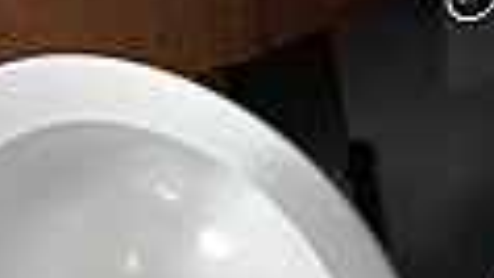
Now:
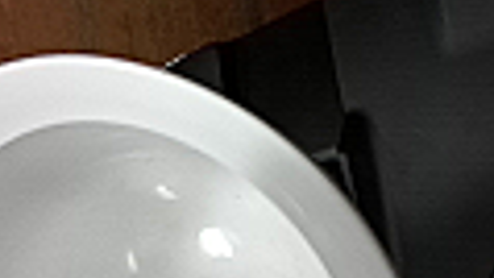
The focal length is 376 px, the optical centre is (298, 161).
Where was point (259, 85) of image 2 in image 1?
[265, 108]
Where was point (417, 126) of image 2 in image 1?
[421, 157]
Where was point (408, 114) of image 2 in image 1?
[413, 144]
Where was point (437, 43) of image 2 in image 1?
[443, 76]
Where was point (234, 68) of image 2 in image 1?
[241, 91]
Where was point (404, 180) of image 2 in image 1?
[408, 210]
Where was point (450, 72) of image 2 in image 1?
[455, 105]
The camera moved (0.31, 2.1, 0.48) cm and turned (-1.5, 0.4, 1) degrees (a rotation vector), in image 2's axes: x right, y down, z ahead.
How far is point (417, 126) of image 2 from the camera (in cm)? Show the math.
Same point in image 1: (421, 157)
Lens distortion: small
Corrected for the turn = (421, 157) rotated by (1.5, -0.4, -1) degrees = (418, 145)
Disparity in y = 145 - 126 = 19 px
Pixels from centre = 145 - 161 = -16 px
Depth = (focal length · move down - pixels from centre · move ahead) / disparity = (376 · 2.1 - (-16) · 0.48) / 19 = (789.6 - (-7.68)) / 19 = 797.28 / 19 = 42.0 cm
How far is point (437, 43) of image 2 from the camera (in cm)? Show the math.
Same point in image 1: (443, 76)
Lens distortion: small
Corrected for the turn = (443, 76) rotated by (1.5, -0.4, -1) degrees = (439, 63)
Disparity in y = 63 - 43 = 20 px
Pixels from centre = 63 - 161 = -98 px
Depth = (focal length · move down - pixels from centre · move ahead) / disparity = (376 · 2.1 - (-98) · 0.48) / 20 = (789.6 - (-47.04)) / 20 = 836.64 / 20 = 41.8 cm
